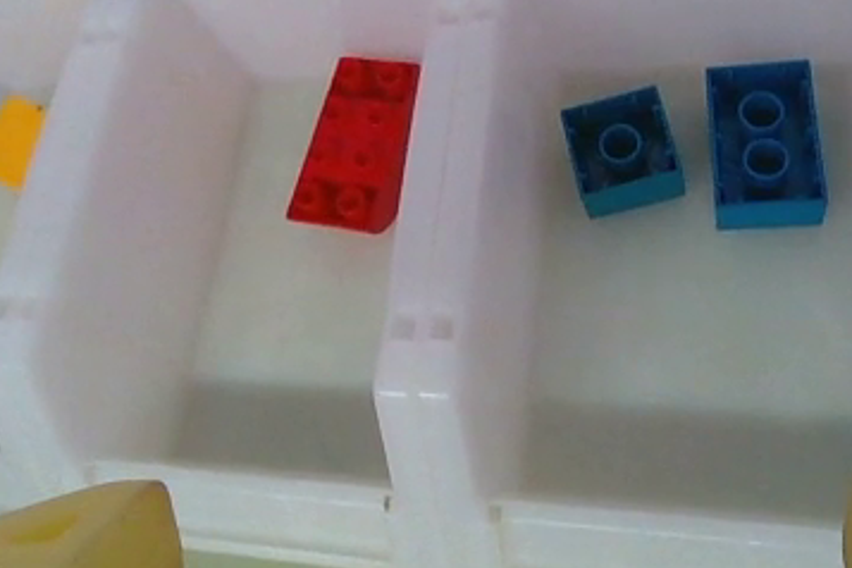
The approach-axis offset between the TCP and the containers at x=437, y=363 is 11.0 centimeters.
The side-to-side move that centers the gripper on the containers at x=437, y=363 is 1.5 centimeters left.
